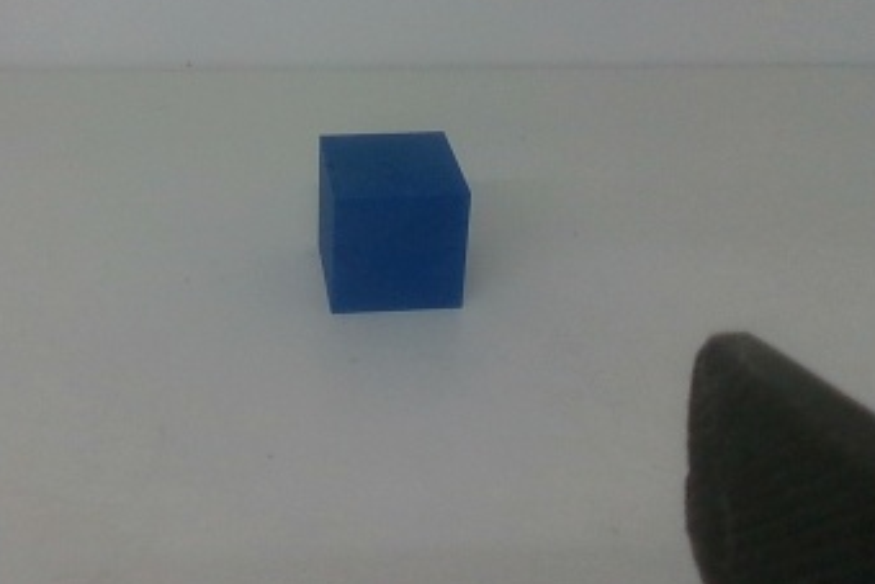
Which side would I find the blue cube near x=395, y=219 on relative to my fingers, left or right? Right
